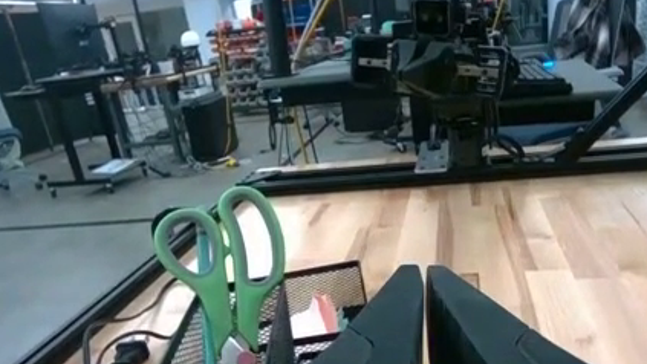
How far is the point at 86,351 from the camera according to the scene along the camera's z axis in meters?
0.454

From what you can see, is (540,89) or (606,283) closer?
(606,283)

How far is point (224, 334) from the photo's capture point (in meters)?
0.293

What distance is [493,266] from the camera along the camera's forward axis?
481 millimetres

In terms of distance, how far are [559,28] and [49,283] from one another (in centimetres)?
282.7

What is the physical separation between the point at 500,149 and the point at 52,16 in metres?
4.357

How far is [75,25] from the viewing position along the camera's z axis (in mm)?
4236

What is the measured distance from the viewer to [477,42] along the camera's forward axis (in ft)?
1.822

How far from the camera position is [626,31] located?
88.28 inches

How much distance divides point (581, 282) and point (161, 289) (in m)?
0.437

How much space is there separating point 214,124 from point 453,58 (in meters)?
3.403

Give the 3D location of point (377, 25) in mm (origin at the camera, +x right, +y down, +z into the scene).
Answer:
(66, -187, 593)

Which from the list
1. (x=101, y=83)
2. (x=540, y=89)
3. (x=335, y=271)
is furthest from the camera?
(x=101, y=83)

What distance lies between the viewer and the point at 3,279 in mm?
2415

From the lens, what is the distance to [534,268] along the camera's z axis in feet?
1.538

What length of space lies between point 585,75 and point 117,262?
82.53 inches

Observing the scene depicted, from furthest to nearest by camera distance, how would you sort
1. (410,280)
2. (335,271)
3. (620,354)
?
(335,271) > (620,354) > (410,280)

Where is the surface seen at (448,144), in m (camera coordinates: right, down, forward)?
(0.195, -0.058, 0.751)

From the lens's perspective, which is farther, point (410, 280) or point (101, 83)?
point (101, 83)

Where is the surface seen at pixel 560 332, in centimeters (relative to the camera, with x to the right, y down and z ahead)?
(19.2, 12.2, 37.7)

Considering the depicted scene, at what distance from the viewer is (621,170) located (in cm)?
65.7

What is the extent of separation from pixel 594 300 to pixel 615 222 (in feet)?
0.512

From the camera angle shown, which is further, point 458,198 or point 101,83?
point 101,83
